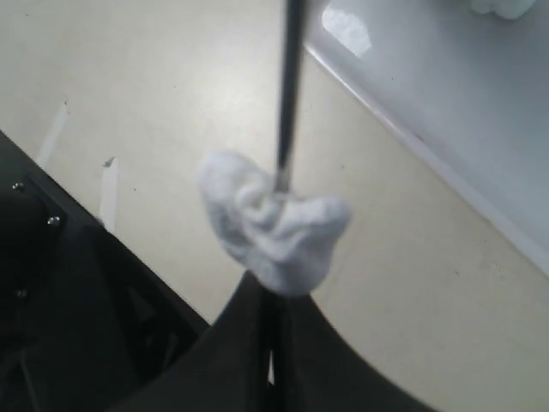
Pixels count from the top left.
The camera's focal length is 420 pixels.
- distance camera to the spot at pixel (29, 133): 0.455 meters
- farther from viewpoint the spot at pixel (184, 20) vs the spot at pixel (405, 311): the spot at pixel (184, 20)
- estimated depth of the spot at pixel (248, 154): 0.302 meters
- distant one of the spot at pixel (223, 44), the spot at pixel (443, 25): the spot at pixel (223, 44)
